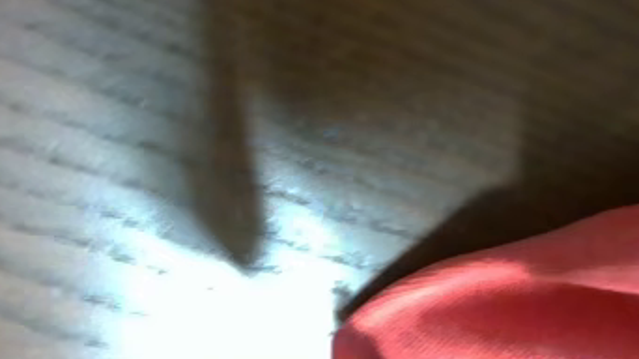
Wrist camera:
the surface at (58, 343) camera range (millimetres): 120
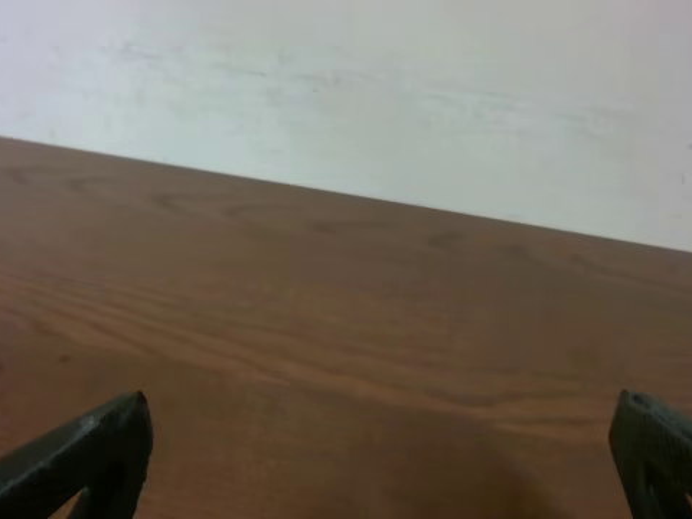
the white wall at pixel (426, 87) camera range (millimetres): 515
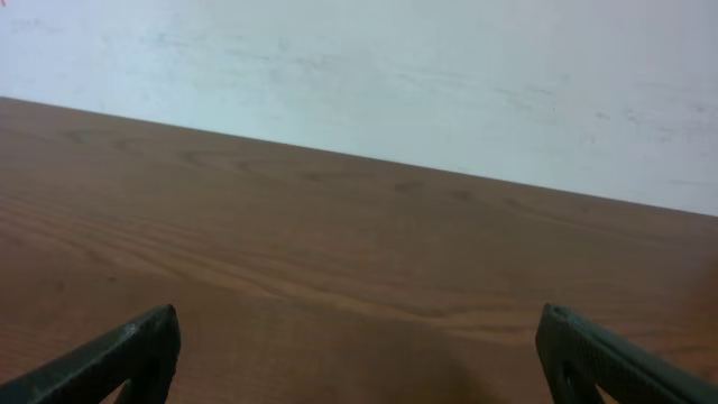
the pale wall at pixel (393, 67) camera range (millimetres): 521
